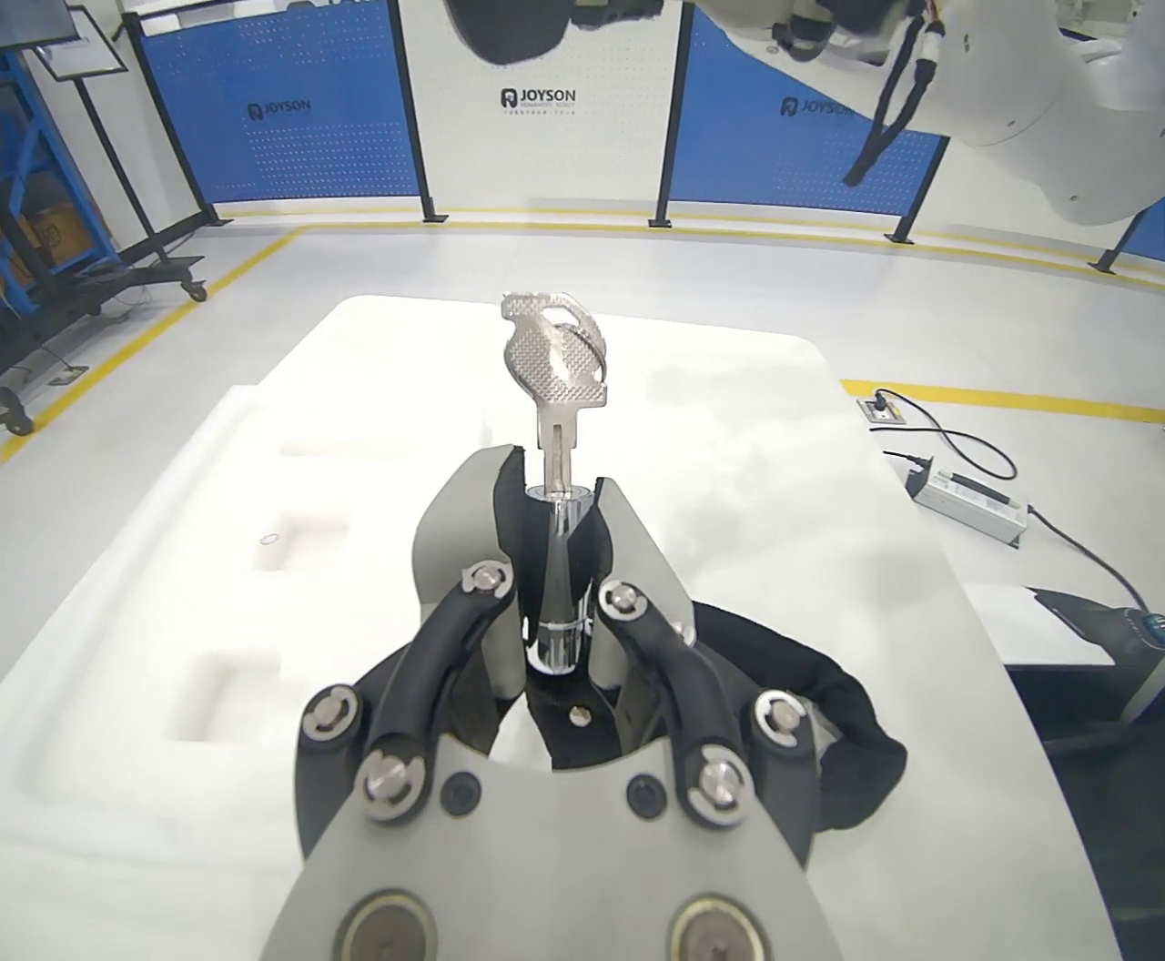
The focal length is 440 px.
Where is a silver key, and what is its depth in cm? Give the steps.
Position in the image: (556, 361)
Edges: (551, 294), (563, 494)
Size in the image = √((563 − 551)² + (494 − 294)²) = 200 px
True size ≈ 5.2 cm
Distance = focal length × true size ÷ size in the image = 440 × 5.2 ÷ 200 = 11.4 cm
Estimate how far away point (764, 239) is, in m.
2.604
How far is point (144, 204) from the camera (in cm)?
232.1
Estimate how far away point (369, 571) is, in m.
0.247
